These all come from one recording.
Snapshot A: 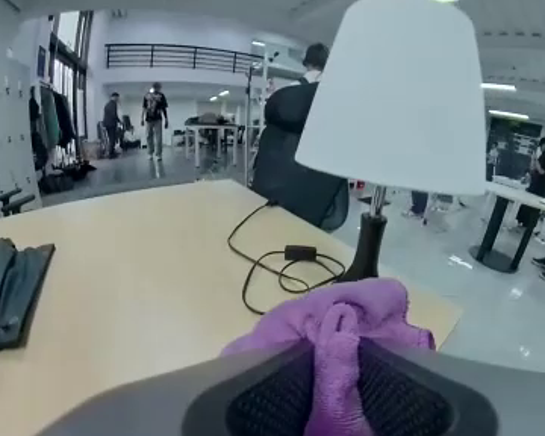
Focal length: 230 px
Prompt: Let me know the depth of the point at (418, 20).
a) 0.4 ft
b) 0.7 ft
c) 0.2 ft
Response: a) 0.4 ft

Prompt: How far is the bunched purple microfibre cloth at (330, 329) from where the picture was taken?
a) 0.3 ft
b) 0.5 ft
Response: a) 0.3 ft

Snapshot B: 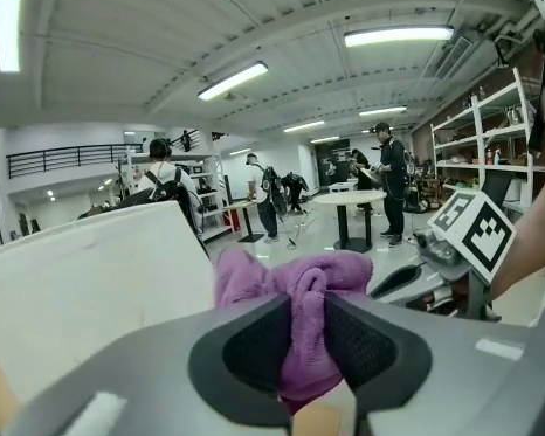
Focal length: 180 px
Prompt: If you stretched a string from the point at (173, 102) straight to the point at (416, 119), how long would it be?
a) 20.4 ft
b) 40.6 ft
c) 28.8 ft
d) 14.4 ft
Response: a) 20.4 ft

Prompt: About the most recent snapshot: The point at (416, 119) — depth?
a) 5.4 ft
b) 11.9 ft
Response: b) 11.9 ft

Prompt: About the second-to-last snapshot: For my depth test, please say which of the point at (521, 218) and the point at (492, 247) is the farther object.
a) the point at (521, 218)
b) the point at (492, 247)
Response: a) the point at (521, 218)

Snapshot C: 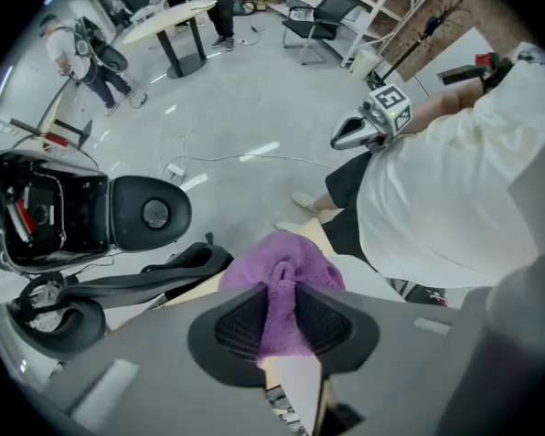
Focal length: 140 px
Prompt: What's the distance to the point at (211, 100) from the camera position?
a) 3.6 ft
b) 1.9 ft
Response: a) 3.6 ft

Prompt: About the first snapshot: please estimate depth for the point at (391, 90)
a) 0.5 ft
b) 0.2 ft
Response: a) 0.5 ft

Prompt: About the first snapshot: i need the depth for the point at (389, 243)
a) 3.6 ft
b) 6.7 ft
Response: b) 6.7 ft

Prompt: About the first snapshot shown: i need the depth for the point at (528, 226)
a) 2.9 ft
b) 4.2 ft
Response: b) 4.2 ft

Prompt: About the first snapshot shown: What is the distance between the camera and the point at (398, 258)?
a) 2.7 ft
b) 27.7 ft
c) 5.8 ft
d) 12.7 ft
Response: c) 5.8 ft

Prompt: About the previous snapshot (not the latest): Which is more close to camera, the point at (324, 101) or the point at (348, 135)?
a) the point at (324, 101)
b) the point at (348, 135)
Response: a) the point at (324, 101)

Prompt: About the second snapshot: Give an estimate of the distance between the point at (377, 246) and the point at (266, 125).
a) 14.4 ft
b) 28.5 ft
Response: a) 14.4 ft

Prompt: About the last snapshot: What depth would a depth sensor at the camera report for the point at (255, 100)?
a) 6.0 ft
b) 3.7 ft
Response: b) 3.7 ft

